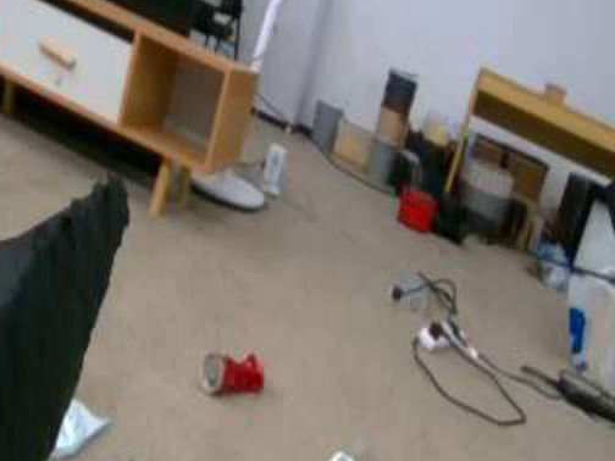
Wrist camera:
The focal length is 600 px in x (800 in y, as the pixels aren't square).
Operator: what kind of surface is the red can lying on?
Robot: It's lying on a plain beige floor.
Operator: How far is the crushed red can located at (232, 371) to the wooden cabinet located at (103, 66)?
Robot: approximately 98 centimetres
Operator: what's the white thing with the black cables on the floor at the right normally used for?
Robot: Supplying power to plugged-in devices
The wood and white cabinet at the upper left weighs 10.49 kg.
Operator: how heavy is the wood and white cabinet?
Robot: The cabinet weighs 10.49 kg.
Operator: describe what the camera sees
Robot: A beige floor with a crushed red can, some black cables and a bit of litter on it, a wood and white cabinet at the upper left, and assorted items stored along a white wall.
